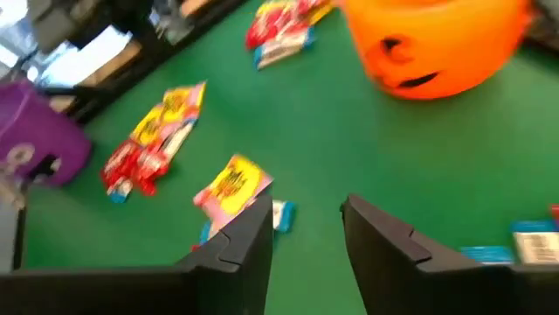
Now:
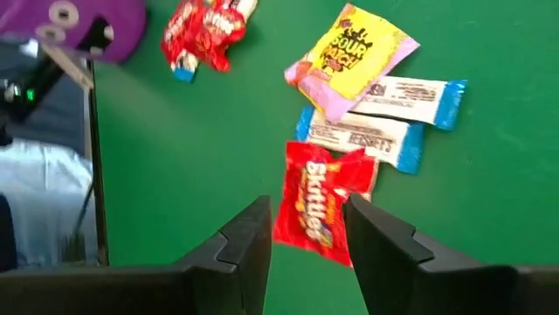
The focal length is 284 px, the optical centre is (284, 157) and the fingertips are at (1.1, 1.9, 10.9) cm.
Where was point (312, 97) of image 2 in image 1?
[209, 214]
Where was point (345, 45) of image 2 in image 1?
[231, 181]
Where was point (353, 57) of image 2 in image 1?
[235, 188]
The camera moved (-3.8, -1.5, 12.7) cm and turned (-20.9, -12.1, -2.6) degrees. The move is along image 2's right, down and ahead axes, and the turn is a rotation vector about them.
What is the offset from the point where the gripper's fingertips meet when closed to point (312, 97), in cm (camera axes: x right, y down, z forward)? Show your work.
Match in image 1: (209, 214)
Lens distortion: small
With the camera's turn undone = (209, 214) rotated by (20.9, 12.1, 2.6) degrees = (271, 107)
Shift in x = 271 - 312 = -41 px
Pixels from centre = 271 - 284 = -13 px
Depth = (focal length * move right - pixels from centre * move ahead) / shift = (284 * (-3.8) - (-13) * 12.7) / (-41) = (-1079.2 - (-165.1)) / (-41) = -914.1 / (-41) = 22.3 cm
Right of the camera = (x - centre x) * depth / focal length = (312 - 284) * 22.3 / 284 = 2.2 cm
Down from the camera = (y - centre y) * depth / focal length = (97 - 157) * 22.3 / 284 = -4.7 cm
From the fingertips = (right, down, depth) - fingertips = (2.2, -4.7, 22.3) - (1.1, 1.9, 10.9) = (1.1, -6.6, 11.4) cm
If I closed now, would that point be between the fingertips? no
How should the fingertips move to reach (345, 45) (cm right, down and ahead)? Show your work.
Match in image 1: (231, 181)
Lens distortion: small
With the camera's turn undone = (231, 181) rotated by (20.9, 12.1, 2.6) degrees = (293, 74)
Shift in x = 293 - 345 = -52 px
Pixels from centre = 293 - 284 = 9 px
Depth = (focal length * move right - pixels from centre * move ahead) / shift = (284 * (-3.8) - 9 * 12.7) / (-52) = (-1079.2 - 114.3) / (-52) = -1193.5 / (-52) = 23.0 cm
Right of the camera = (x - centre x) * depth / focal length = (345 - 284) * 23.0 / 284 = 4.9 cm
Down from the camera = (y - centre y) * depth / focal length = (45 - 157) * 23.0 / 284 = -9.1 cm
From the fingertips = (right, down, depth) - fingertips = (4.9, -9.1, 23.0) - (1.1, 1.9, 10.9) = (3.8, -11.0, 12.1) cm
If I closed now, would that point be between the fingertips? no
